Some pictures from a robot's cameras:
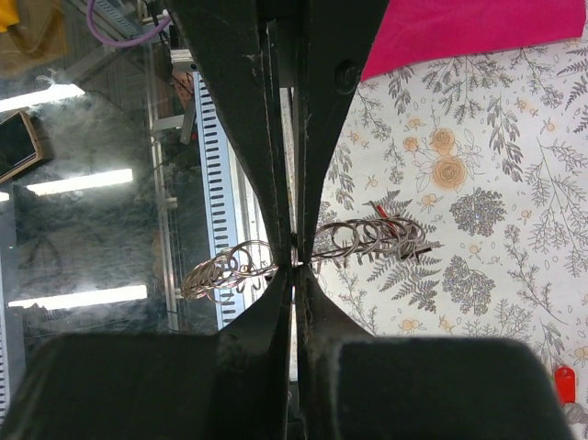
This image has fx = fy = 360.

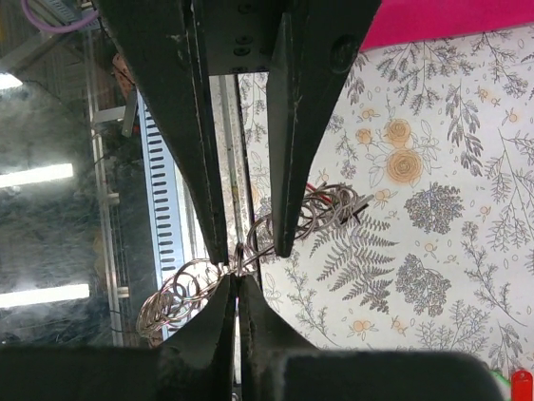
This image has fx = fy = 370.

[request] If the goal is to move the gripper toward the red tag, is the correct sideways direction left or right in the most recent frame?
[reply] right
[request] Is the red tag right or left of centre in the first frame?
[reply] right
